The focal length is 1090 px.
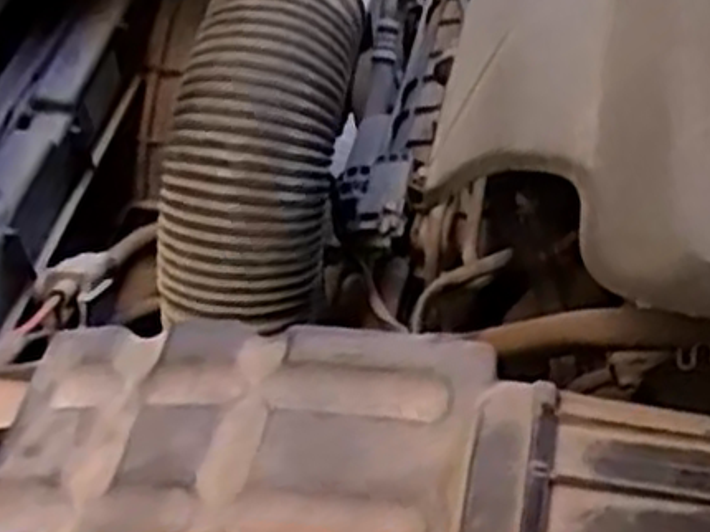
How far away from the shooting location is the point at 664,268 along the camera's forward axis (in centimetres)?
38.1

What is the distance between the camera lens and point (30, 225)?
618 mm

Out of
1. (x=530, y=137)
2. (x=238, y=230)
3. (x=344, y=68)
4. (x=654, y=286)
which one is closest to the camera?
(x=654, y=286)

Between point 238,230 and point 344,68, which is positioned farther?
point 238,230

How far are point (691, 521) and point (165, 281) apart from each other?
0.42 meters

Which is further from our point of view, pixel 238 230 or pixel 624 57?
pixel 238 230

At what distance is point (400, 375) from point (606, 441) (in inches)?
3.13

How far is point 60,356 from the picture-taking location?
46.6 centimetres

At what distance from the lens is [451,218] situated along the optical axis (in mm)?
627

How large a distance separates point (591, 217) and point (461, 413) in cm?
8.8

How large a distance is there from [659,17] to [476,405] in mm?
194

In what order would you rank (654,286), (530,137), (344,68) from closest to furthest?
(654,286) < (530,137) < (344,68)

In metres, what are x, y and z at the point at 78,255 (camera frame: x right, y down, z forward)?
(-0.149, -0.007, 0.634)

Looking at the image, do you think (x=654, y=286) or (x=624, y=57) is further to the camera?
(x=624, y=57)

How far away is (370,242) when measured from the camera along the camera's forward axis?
2.010ft

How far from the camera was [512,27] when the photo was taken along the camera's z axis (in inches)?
20.32

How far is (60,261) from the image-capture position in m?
0.63

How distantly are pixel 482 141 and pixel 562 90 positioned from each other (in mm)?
42

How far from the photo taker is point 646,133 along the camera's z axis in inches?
16.52

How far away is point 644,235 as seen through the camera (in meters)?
0.39

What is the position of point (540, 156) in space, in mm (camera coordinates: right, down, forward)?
(76, -45, 443)

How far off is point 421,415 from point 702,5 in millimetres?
218

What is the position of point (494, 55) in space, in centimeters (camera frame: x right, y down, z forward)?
(6.6, -10.1, 51.7)
